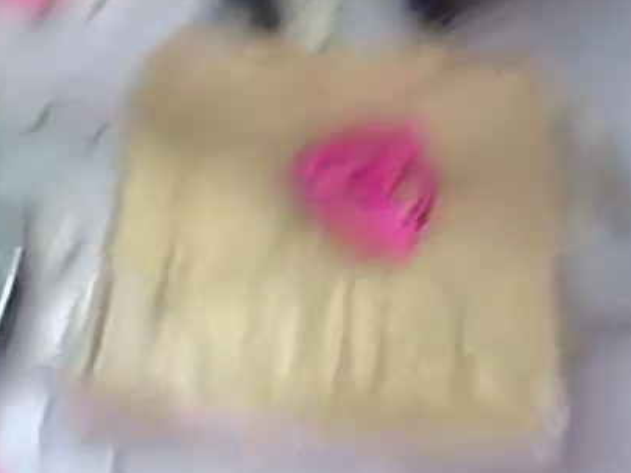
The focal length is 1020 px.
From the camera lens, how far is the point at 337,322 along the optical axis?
1.306 feet

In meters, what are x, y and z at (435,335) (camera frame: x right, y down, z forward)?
(0.045, 0.037, 0.396)

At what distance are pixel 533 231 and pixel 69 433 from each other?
19.3cm

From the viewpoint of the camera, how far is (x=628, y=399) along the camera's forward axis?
0.410 metres

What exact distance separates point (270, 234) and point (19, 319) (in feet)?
0.351

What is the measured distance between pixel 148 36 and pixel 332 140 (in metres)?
0.107

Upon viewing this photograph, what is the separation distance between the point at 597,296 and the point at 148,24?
0.738ft

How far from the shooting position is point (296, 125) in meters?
0.414

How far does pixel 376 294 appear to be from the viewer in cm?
40.1

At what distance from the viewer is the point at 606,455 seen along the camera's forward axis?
0.406 m

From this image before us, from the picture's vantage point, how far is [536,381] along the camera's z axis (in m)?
0.385

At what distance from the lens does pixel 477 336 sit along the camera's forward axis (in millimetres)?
394

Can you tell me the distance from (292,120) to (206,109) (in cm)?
3.6

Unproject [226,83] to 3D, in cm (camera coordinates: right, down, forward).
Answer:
(-3.7, -6.4, 42.1)

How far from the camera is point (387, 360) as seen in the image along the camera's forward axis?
39.4cm

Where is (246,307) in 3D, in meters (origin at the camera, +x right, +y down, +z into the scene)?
(-0.027, 0.027, 0.397)

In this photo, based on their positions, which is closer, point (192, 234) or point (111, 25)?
point (192, 234)

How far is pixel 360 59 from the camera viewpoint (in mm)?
435

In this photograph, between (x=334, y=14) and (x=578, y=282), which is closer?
(x=578, y=282)

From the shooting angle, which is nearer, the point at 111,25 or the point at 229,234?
the point at 229,234

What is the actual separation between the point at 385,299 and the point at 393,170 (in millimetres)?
52
